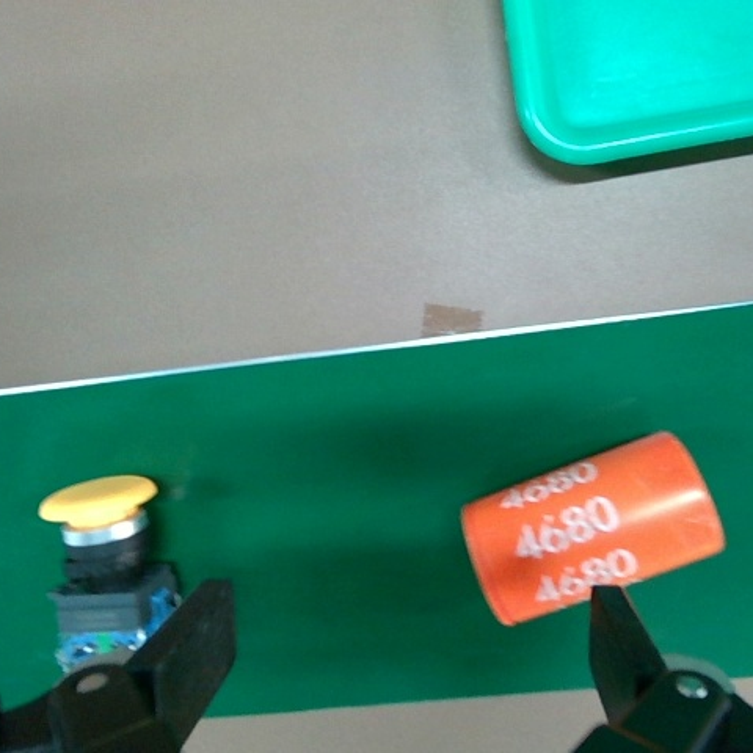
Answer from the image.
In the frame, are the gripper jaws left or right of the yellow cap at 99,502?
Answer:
right
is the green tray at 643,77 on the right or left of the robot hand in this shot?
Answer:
right
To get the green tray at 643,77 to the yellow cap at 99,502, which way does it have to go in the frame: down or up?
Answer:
down
